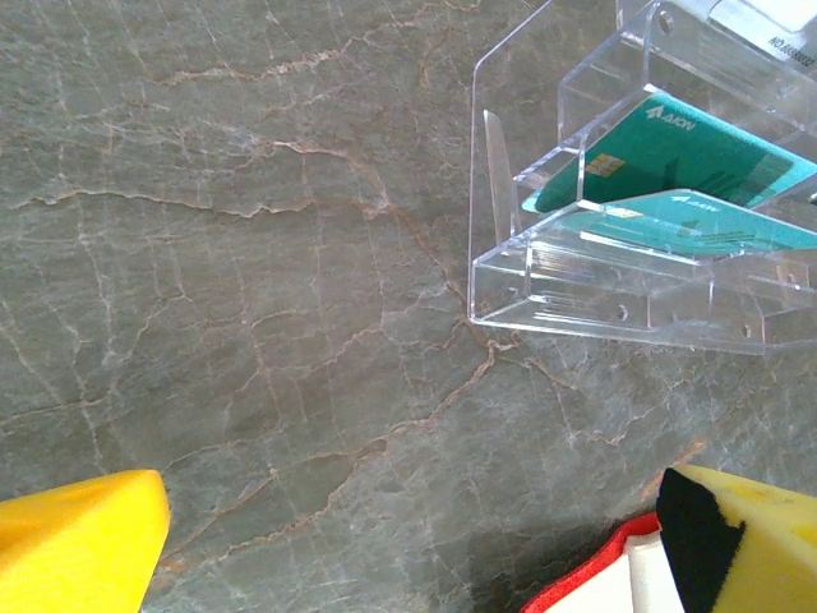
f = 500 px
From this vantage point, how far off is the holder at (562, 284)? 8.1 inches
If I wanted my jaws lined up with the holder at (562, 284), how far would I slide sideways? right 2.5 inches
